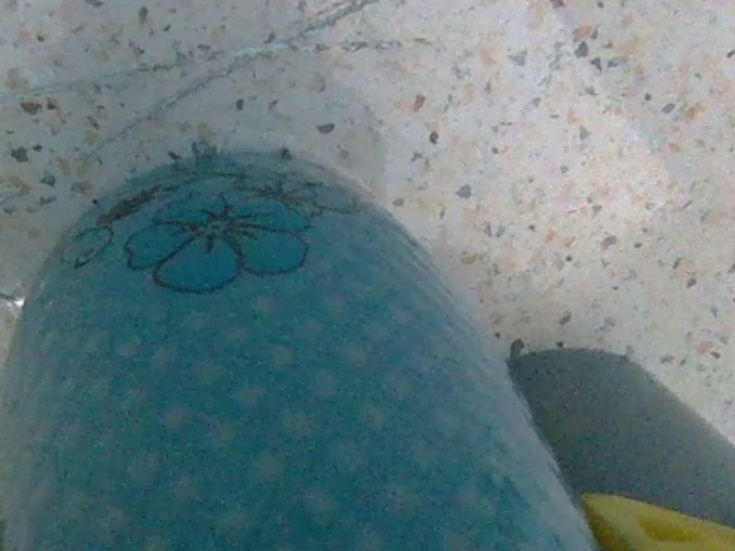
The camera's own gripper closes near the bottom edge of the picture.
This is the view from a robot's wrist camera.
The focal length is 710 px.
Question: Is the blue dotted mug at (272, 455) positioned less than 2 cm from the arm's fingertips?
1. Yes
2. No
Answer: 2. No

